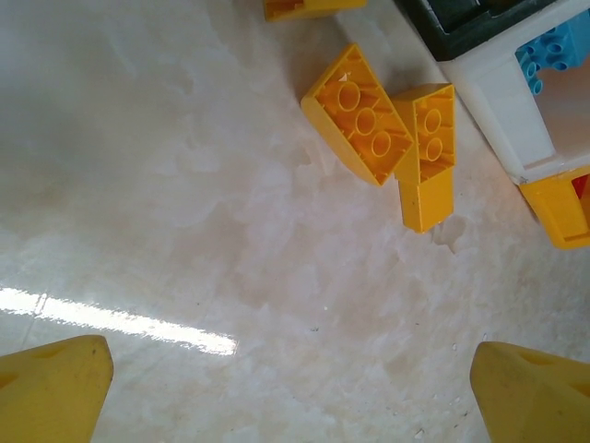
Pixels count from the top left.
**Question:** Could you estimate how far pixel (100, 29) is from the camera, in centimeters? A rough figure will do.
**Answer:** About 13 cm from the camera.

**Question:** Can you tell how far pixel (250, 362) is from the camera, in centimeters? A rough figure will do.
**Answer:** Around 21 cm.

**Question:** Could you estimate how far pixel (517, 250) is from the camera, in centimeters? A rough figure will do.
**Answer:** About 34 cm.

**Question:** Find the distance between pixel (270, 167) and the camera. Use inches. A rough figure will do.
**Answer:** Close to 7 in.

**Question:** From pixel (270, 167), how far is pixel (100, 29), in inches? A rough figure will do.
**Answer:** Best guess: 3 in.

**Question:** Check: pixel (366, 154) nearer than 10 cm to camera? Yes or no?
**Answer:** No.

